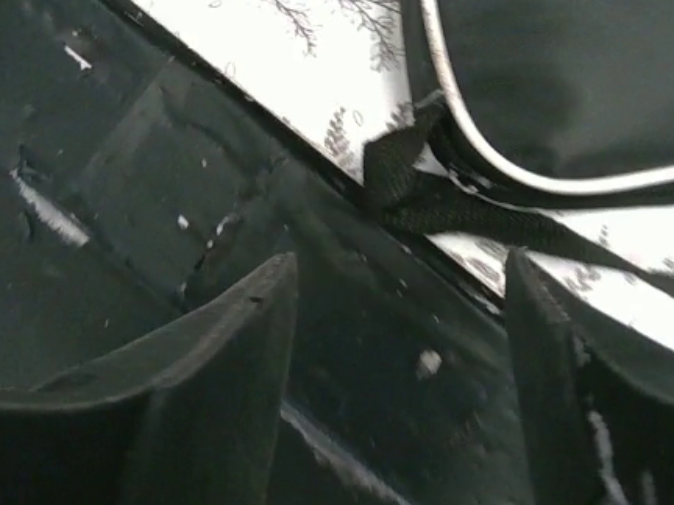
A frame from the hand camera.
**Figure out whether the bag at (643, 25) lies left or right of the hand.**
Right

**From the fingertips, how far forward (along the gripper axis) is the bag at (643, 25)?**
~5.3 centimeters

